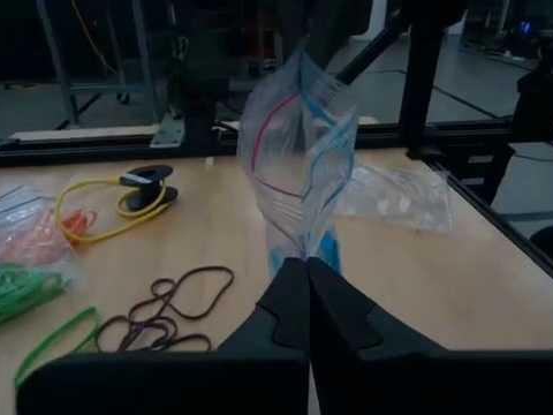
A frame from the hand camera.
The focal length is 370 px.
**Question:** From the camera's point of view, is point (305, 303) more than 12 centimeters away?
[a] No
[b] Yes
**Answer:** [a]

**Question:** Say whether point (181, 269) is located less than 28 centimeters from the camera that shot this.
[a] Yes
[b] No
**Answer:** [b]

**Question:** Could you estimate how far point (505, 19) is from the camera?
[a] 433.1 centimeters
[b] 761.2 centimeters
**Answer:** [a]

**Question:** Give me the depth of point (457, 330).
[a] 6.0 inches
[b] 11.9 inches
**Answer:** [b]

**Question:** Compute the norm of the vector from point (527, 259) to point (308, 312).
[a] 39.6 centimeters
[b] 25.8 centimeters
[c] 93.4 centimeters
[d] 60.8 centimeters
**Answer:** [a]

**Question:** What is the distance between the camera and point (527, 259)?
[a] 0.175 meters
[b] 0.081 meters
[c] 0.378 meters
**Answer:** [c]

